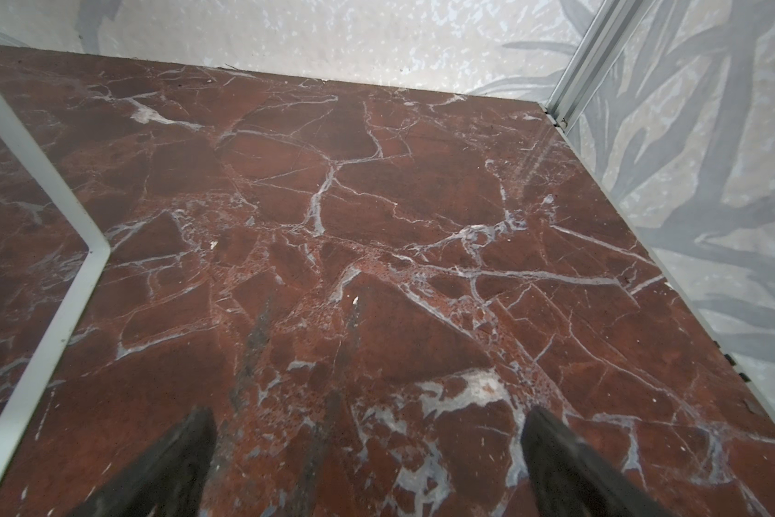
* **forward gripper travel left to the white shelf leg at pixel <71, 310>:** 7.7 cm.
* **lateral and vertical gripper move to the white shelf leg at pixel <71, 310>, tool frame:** Left by 15.9 cm, down by 2.1 cm.
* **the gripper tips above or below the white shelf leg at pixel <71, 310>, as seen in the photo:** Below.
